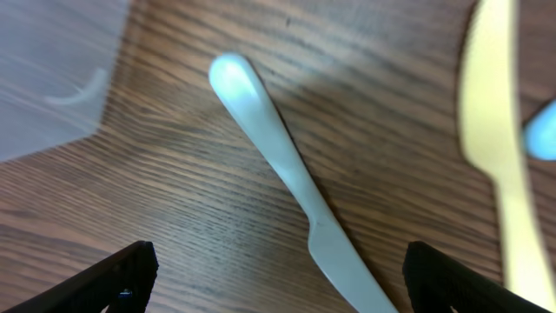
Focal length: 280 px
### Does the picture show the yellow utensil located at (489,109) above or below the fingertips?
Above.

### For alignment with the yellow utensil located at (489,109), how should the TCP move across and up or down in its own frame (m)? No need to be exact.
Right 0.10 meters / up 0.04 meters.

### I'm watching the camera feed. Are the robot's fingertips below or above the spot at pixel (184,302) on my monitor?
Above.

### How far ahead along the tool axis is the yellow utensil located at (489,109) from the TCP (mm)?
51 millimeters.

